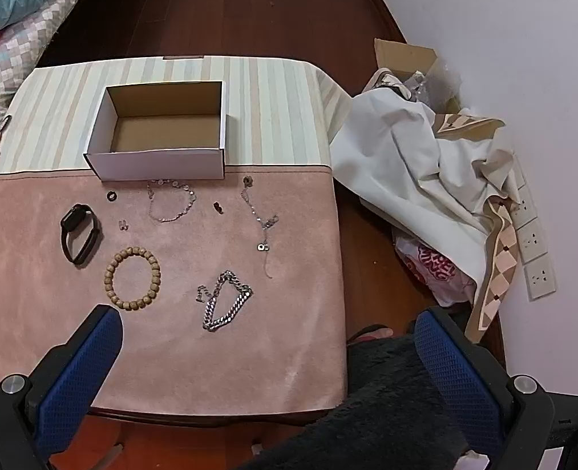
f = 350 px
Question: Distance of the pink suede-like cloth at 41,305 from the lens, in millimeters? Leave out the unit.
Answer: 368

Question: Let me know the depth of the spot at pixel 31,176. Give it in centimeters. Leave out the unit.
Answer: 43.0

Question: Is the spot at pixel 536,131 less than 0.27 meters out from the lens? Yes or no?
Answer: No.

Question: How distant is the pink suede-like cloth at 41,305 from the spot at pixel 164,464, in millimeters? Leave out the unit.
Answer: 550

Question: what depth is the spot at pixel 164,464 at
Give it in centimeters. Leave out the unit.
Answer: 67.4

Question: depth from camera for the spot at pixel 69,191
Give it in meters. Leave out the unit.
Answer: 0.432

